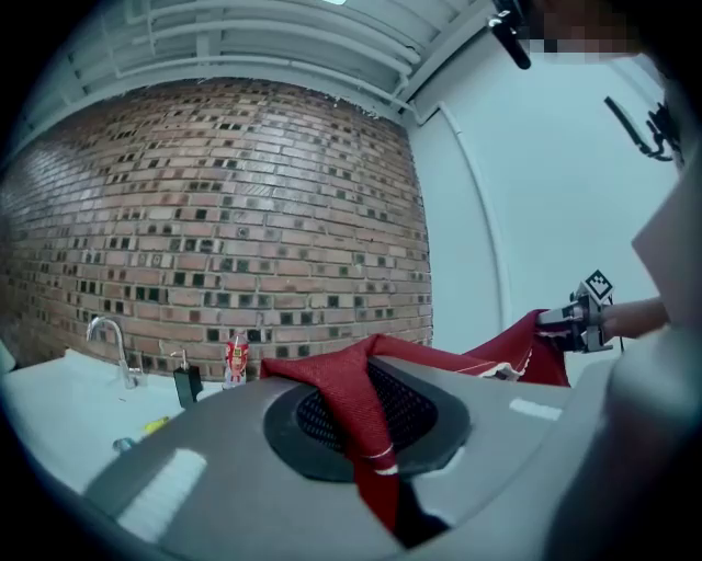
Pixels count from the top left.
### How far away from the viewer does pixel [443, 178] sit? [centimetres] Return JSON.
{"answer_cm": 80.4}

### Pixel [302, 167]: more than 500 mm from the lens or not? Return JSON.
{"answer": true}

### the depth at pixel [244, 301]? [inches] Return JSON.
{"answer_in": 19.6}

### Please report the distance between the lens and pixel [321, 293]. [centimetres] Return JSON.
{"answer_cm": 62.3}

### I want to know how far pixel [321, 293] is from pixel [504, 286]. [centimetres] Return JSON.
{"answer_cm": 72.0}

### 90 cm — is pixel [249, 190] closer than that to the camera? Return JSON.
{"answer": true}

